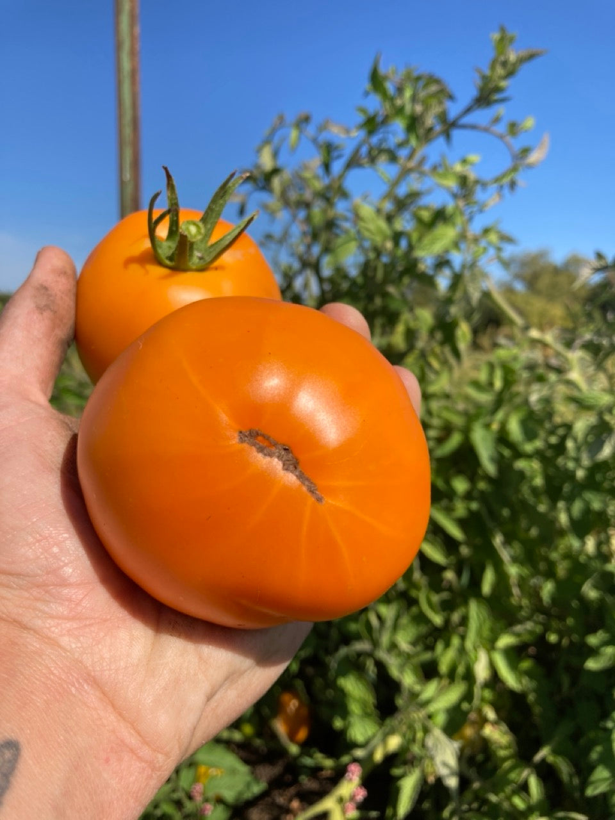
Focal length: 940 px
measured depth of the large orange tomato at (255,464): 0.244 m.
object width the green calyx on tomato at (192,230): 0.040 m.
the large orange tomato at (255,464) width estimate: 0.096 m.
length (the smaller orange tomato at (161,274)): 0.069 m.
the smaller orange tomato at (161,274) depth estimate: 0.305 m.
